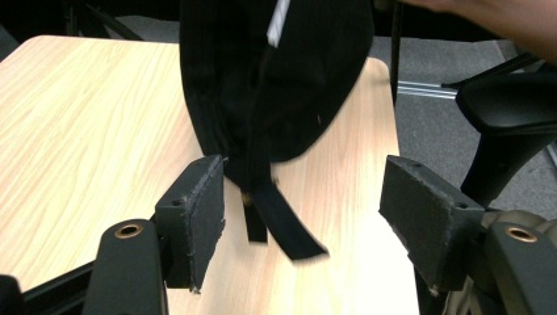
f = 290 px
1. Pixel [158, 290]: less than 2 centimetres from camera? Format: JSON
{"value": false}
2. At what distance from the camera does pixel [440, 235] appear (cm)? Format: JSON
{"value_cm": 7.4}
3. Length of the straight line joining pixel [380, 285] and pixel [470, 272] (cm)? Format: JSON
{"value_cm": 20.6}
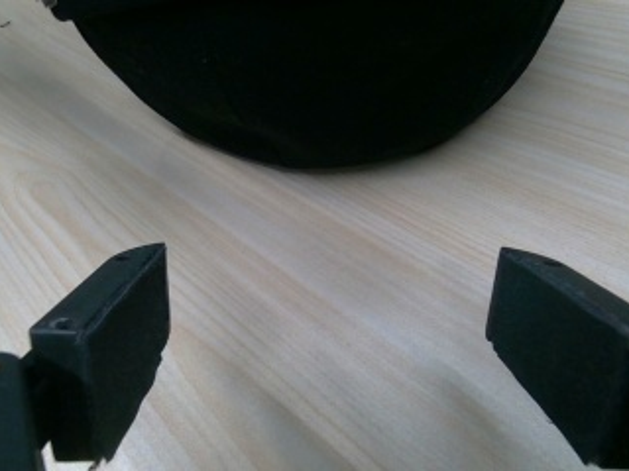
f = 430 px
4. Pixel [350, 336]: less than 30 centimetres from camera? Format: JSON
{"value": true}
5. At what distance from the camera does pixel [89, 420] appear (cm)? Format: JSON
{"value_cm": 6.1}
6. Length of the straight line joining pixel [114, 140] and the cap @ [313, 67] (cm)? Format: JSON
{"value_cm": 12.1}
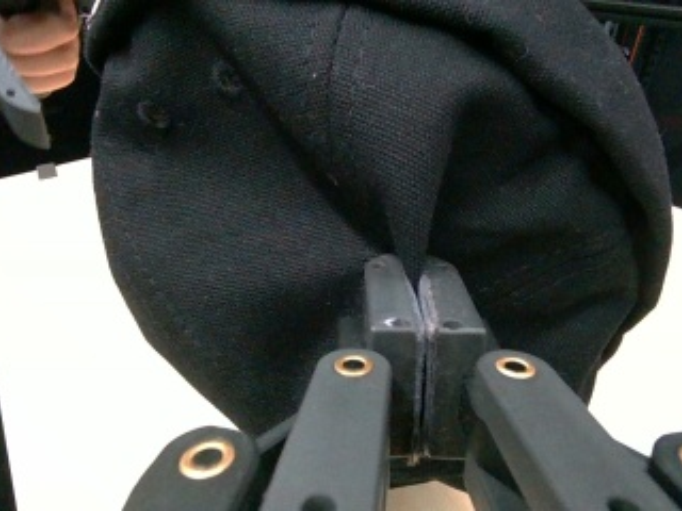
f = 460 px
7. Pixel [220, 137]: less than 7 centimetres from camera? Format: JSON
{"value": false}
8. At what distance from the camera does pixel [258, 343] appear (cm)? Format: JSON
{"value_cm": 12.3}
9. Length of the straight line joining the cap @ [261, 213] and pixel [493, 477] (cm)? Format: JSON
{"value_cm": 8.0}
